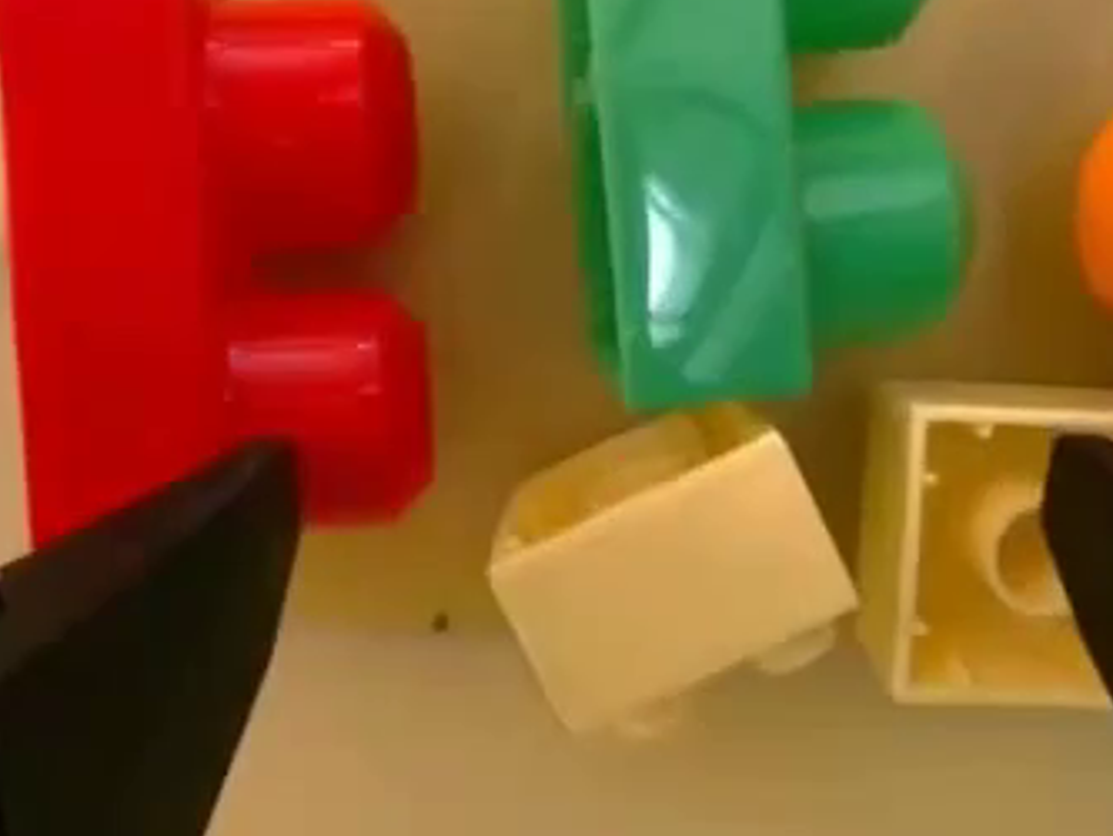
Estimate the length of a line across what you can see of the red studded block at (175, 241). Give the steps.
Actual size ≈ 3.7 cm
Edges: (11, 252), (384, 228)
Size in the image = √((384 − 11)² + (252 − 228)²) = 374 px
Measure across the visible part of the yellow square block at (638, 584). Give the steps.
Actual size ≈ 3.2 cm
Edges: (521, 641), (810, 501)
Size in the image = √((810 − 521)² + (641 − 501)²) = 321 px
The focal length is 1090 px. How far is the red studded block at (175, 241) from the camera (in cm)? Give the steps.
Depth = focal length × actual size ÷ size in the image = 1090 × 3.7 ÷ 374 = 10.8 cm
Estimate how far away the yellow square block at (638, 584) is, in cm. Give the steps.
Depth = focal length × actual size ÷ size in the image = 1090 × 3.2 ÷ 321 = 10.9 cm
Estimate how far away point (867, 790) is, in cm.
14.2
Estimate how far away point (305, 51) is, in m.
0.11
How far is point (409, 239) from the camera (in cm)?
13.9
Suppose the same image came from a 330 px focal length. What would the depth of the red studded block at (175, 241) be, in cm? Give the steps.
Depth = focal length × actual size ÷ size in the image = 330 × 3.7 ÷ 374 = 3.3 cm
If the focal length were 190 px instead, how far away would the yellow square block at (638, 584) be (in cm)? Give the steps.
Depth = focal length × actual size ÷ size in the image = 190 × 3.2 ÷ 321 = 1.9 cm
